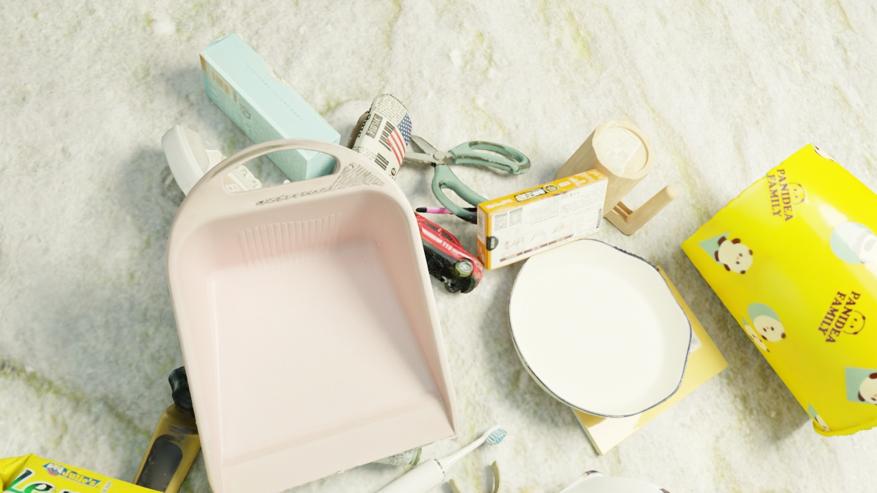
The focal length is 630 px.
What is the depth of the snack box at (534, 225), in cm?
68.8
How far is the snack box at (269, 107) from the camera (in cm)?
69.4
